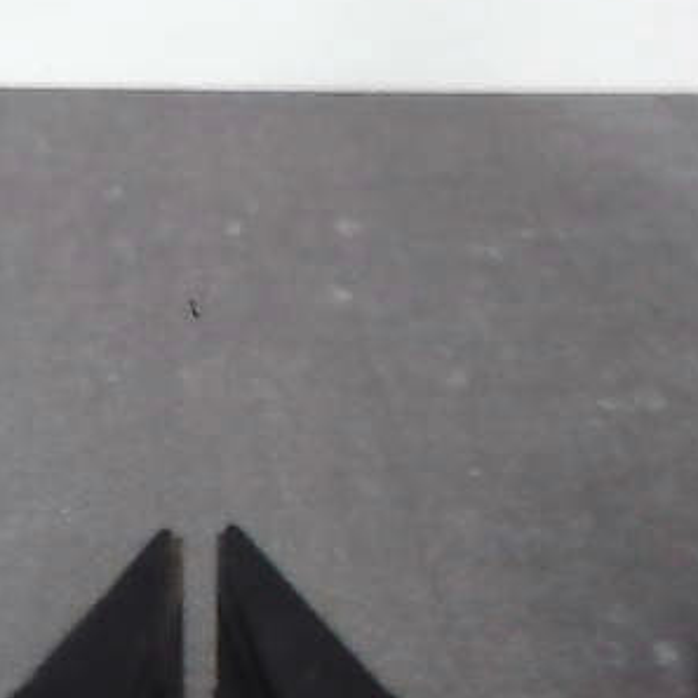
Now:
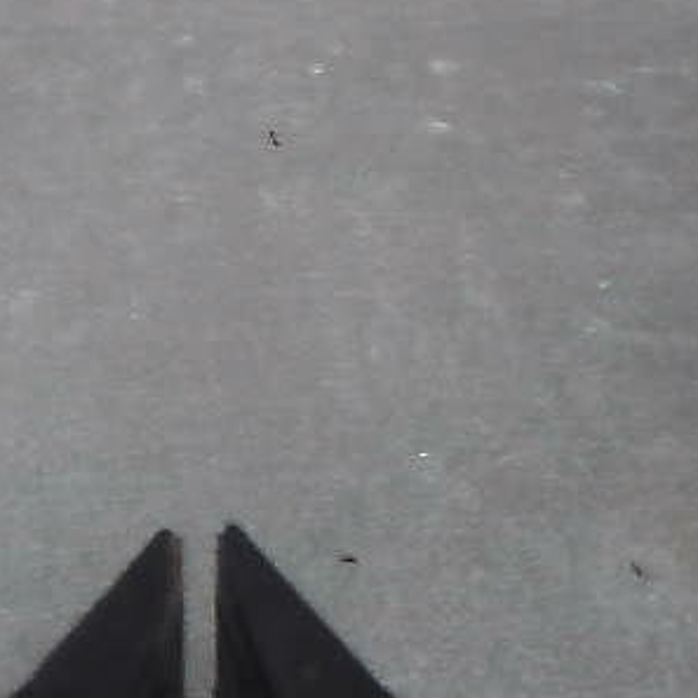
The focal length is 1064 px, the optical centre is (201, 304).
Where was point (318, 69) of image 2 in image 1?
[236, 229]
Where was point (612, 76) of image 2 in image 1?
[497, 240]
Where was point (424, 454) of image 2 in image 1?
hidden
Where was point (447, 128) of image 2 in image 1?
[349, 297]
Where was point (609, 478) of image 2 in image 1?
[469, 677]
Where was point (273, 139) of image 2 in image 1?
[194, 310]
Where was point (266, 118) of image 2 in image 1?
[188, 286]
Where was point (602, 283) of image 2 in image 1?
[475, 471]
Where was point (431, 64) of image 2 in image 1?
[337, 224]
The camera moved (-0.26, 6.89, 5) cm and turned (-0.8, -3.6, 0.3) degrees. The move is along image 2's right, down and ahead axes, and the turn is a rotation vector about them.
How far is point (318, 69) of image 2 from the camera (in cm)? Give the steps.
Same point in image 1: (236, 229)
Lens distortion: small
With the camera's turn undone = (236, 229) rotated by (0.8, 3.6, -0.3) degrees = (303, 213)
Shift in y = 213 - 69 = 144 px
Pixels from centre = 213 - 304 = -91 px
Depth = (focal length × move down - pixels from centre × move ahead) / shift = (1064 × 6.89 - (-91) × 5) / 144 = (7330.96 - (-455)) / 144 = 7785.96 / 144 = 54.1 cm
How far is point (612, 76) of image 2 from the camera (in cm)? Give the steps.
Same point in image 1: (497, 240)
Lens distortion: small
With the camera's turn undone = (497, 240) rotated by (0.8, 3.6, -0.3) degrees = (570, 222)
Shift in y = 222 - 76 = 146 px
Pixels from centre = 222 - 304 = -82 px
Depth = (focal length × move down - pixels from centre × move ahead) / shift = (1064 × 6.89 - (-82) × 5) / 146 = (7330.96 - (-410)) / 146 = 7740.96 / 146 = 53.0 cm
